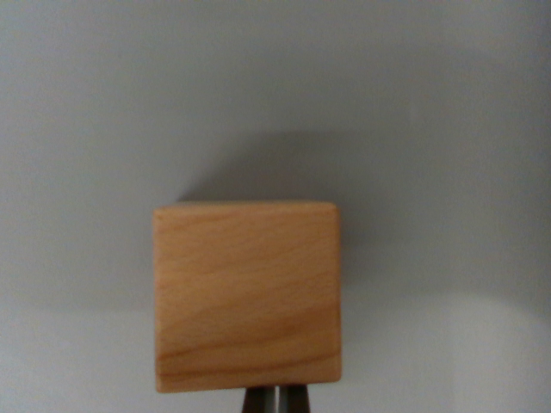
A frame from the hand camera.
how far away is the point at (90, 328) from the point at (529, 351)
Measure in meters. Just the number. -> 0.142
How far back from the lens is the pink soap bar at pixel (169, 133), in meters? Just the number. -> pink soap bar not found
From the camera, how far is the light wooden cube at pixel (247, 295), in meters? Just the number. -> 0.115
